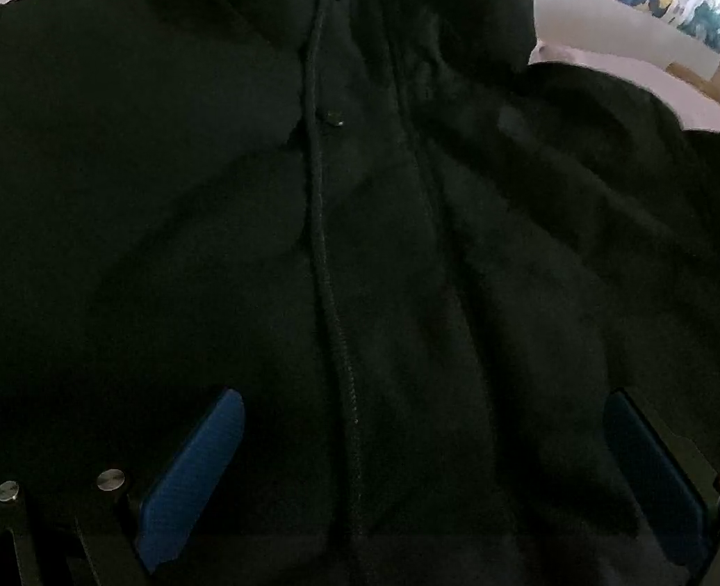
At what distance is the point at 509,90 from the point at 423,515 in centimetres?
23.9

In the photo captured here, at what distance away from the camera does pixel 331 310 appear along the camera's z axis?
142 millimetres

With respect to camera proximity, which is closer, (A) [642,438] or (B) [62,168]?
(A) [642,438]

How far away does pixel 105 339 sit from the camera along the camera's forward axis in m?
0.118

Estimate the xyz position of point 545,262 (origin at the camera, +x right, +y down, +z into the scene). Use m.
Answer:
(0.081, -0.013, 0.174)

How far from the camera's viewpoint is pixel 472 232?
176 millimetres

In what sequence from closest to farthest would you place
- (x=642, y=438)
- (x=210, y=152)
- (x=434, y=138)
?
(x=642, y=438) → (x=210, y=152) → (x=434, y=138)

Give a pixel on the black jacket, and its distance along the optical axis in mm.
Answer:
[278, 212], 155 mm

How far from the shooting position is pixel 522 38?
0.229 meters

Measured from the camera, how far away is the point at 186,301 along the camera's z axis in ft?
0.427

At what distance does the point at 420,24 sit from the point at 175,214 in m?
0.194

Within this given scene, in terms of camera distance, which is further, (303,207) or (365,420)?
(303,207)

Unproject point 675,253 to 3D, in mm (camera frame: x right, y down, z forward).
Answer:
(170, -19, 185)

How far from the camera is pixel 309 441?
0.123 meters

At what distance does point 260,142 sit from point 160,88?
0.053 m

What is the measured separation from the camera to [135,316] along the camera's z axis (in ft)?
0.407

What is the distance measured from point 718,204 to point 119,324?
32.3cm

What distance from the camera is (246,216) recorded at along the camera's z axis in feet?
0.491
